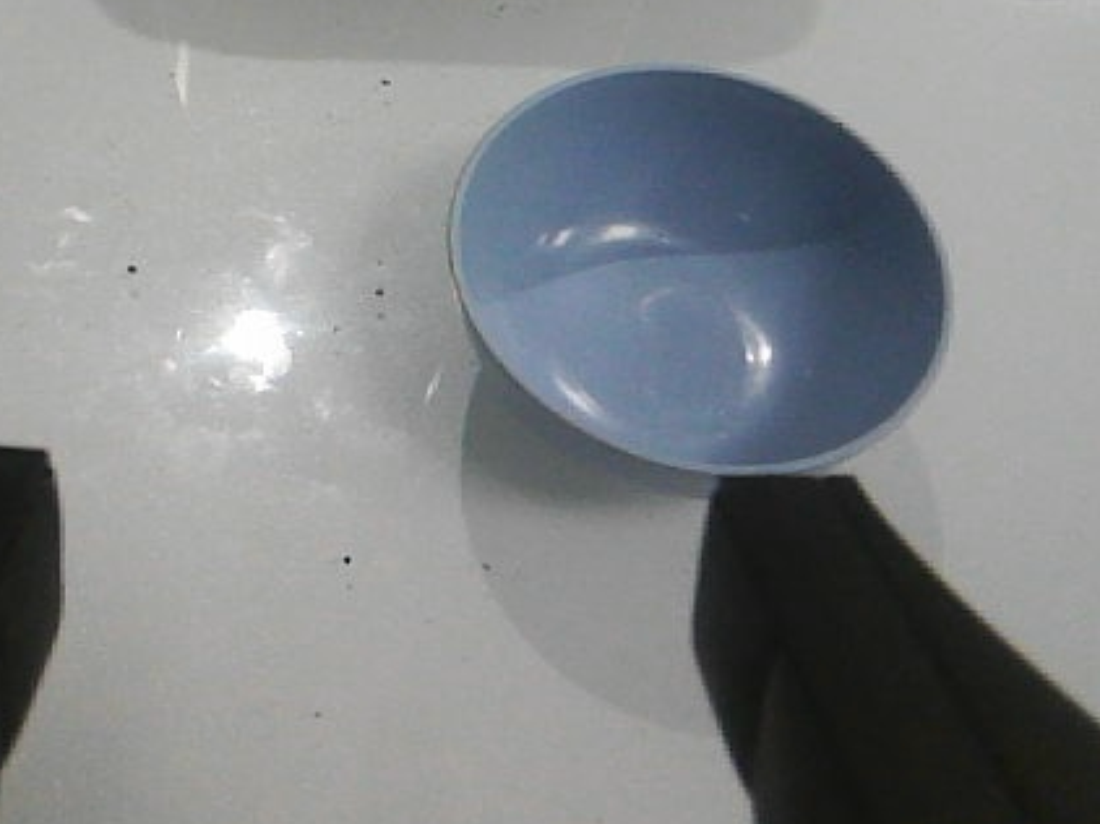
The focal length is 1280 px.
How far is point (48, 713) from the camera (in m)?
0.321
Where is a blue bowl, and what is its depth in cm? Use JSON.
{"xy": [692, 264], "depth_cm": 40.2}
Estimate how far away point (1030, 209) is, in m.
0.430
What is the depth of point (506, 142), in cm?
37.0
